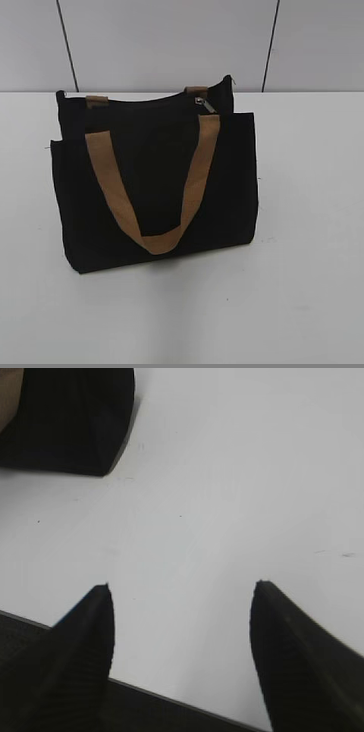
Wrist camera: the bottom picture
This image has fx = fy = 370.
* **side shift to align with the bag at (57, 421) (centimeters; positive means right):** -12.5
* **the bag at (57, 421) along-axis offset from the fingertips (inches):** 12.1
